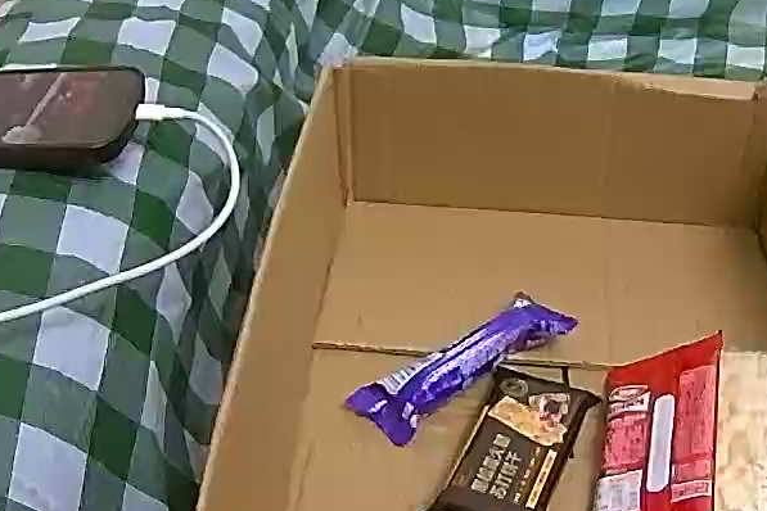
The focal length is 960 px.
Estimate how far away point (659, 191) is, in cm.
56.2
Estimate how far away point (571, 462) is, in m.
0.437
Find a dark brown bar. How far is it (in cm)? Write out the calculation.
Pixel: (513, 460)
Opposite edges: (468, 438), (558, 480)
Span in the image = sqrt((558 - 468)^2 + (480 - 438)^2) = 99 px
Actual span ≈ 4.4 cm
Distance = focal length * actual span / span in the image = 960 * 4.4 / 99 = 42.7 cm
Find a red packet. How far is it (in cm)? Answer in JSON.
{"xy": [654, 453], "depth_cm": 41.0}
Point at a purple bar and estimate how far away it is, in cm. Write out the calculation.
Pixel: (459, 366)
Opposite edges: (373, 423), (543, 305)
Span in the image = sqrt((543 - 373)^2 + (423 - 305)^2) = 207 px
Actual span ≈ 10.4 cm
Distance = focal length * actual span / span in the image = 960 * 10.4 / 207 = 48.2 cm
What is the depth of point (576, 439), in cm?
44.5
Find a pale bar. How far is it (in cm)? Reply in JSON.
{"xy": [754, 441], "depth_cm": 41.2}
